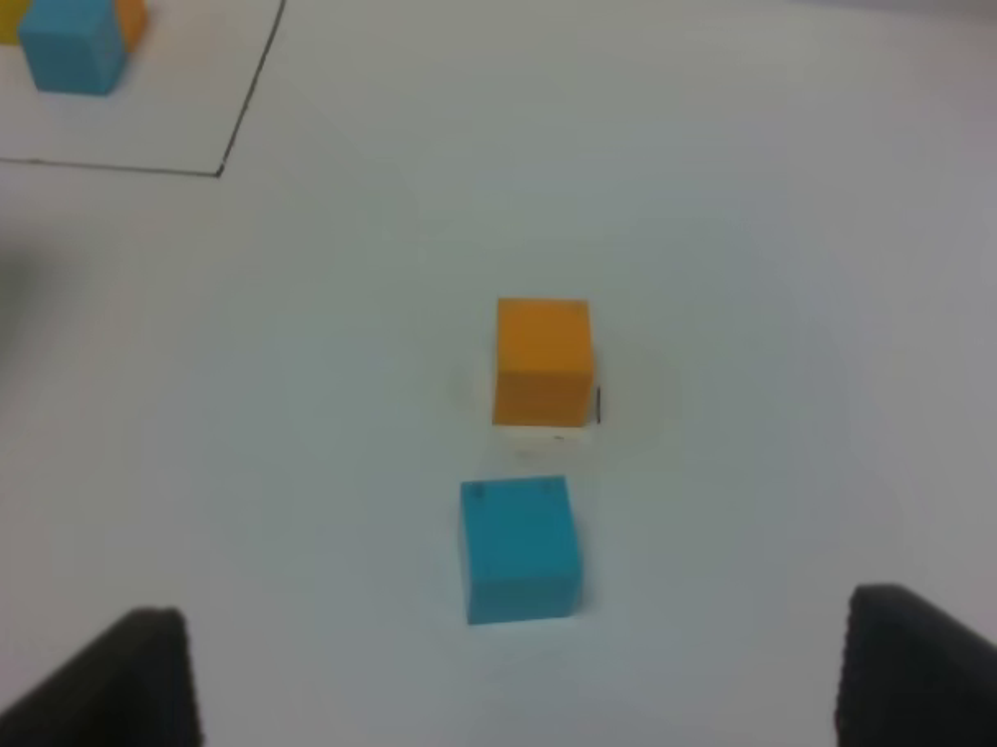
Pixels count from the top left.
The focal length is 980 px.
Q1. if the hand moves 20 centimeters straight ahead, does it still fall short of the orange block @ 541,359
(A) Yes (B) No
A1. A

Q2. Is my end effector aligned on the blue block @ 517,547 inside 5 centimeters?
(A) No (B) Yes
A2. A

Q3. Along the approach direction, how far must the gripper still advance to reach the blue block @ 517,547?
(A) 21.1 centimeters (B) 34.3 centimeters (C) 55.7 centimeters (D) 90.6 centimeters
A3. A

